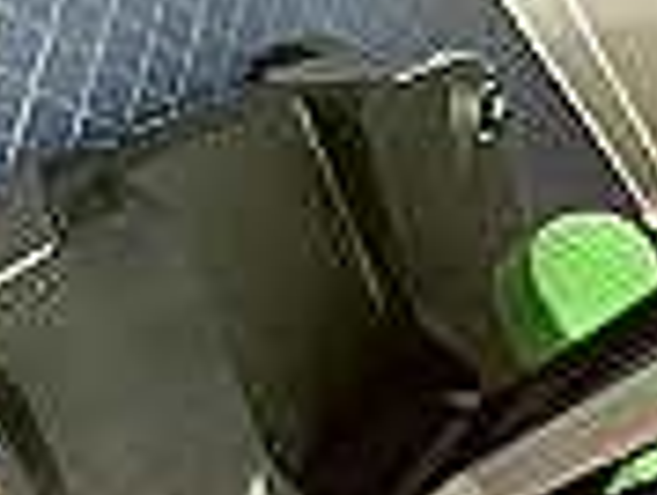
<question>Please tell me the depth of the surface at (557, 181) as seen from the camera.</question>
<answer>146 cm</answer>
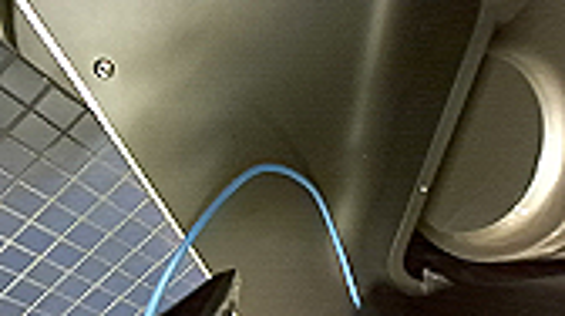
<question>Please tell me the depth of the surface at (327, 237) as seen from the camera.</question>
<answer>21 cm</answer>
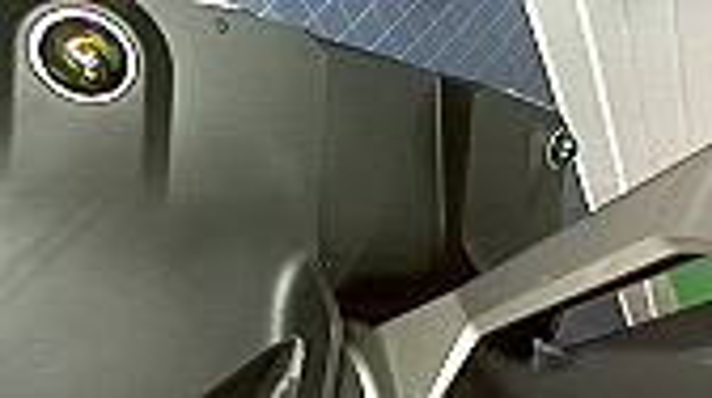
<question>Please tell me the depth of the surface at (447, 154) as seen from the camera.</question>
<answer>46 cm</answer>
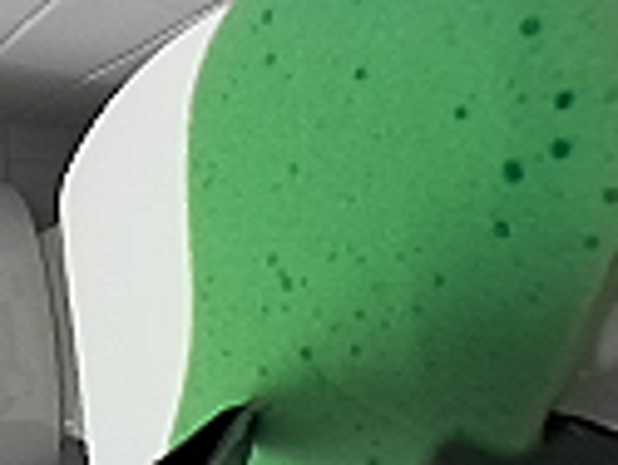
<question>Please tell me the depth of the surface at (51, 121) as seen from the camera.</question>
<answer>53 cm</answer>
